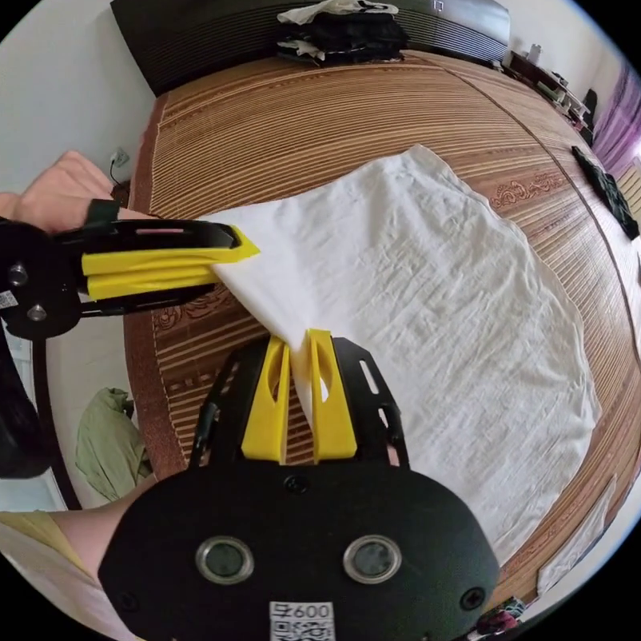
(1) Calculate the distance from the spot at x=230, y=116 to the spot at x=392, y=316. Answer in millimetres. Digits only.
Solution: 518
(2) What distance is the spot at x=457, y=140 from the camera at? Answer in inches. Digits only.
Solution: 12.0
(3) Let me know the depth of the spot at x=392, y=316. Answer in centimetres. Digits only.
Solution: 23.7
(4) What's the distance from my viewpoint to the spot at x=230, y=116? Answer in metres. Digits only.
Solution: 0.332
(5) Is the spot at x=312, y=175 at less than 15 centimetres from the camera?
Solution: no
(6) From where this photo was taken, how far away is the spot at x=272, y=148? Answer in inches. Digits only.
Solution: 12.0
